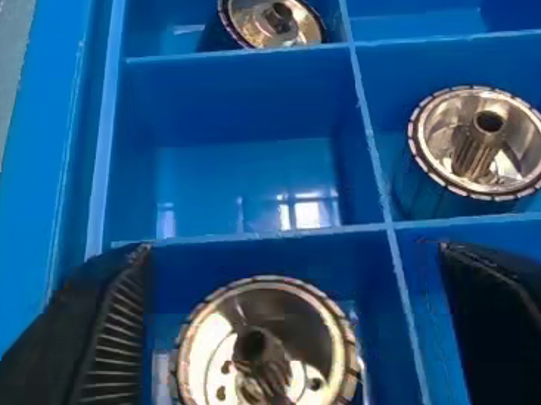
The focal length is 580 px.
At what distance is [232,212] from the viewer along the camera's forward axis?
159 mm

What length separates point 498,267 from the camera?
3.40 inches

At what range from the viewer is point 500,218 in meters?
0.123

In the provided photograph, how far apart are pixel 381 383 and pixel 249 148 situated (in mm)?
75

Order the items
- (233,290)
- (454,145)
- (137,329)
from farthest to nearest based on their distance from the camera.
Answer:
(454,145) > (233,290) > (137,329)

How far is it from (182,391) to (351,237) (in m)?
0.045

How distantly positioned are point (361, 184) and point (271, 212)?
29mm

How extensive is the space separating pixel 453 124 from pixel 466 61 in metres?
0.018

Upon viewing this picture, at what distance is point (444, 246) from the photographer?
4.07 inches

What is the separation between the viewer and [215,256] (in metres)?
0.121

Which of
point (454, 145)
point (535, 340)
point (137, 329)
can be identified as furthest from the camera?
point (454, 145)

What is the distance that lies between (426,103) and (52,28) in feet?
0.302

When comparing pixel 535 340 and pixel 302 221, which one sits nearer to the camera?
pixel 535 340

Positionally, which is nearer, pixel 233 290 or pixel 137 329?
pixel 137 329

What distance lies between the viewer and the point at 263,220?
15.8 centimetres

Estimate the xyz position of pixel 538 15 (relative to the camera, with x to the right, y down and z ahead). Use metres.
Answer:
(0.074, -0.052, 0.164)

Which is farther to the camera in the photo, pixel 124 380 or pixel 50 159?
pixel 50 159

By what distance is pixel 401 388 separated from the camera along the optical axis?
0.378 feet

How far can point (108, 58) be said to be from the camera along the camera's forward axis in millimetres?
135

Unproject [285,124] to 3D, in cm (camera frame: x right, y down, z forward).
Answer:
(0.4, -2.2, 16.5)

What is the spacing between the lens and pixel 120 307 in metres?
0.083

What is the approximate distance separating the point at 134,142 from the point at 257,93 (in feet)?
0.115

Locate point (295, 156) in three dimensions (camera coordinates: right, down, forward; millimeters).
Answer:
(7, -13, 168)
